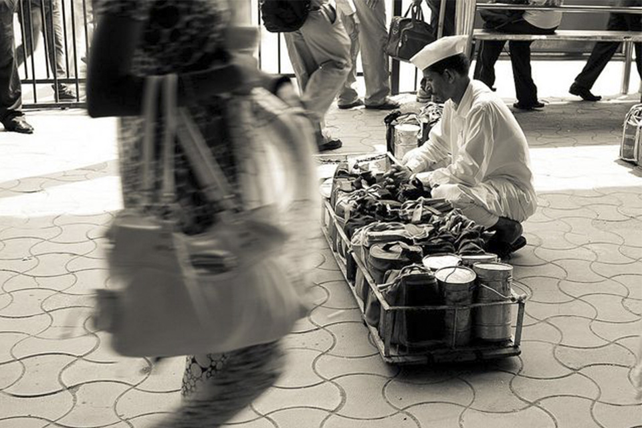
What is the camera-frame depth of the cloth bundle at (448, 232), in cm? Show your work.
Edges: (420, 241), (483, 241)
Physical span across the line of sight ~ 27.9 cm
Apparent span = 483 - 420 = 63 px
Focal length ~ 820 px
Depth = focal length * physical span / apparent span = 820 * 27.9 / 63 = 363.1 cm
